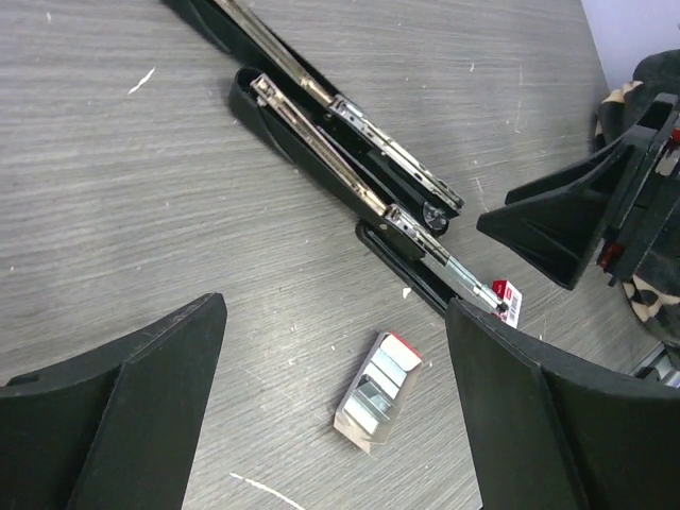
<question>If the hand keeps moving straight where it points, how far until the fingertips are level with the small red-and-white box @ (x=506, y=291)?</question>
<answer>13.0 cm</answer>
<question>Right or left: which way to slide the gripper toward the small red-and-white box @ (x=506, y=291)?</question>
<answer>Right</answer>
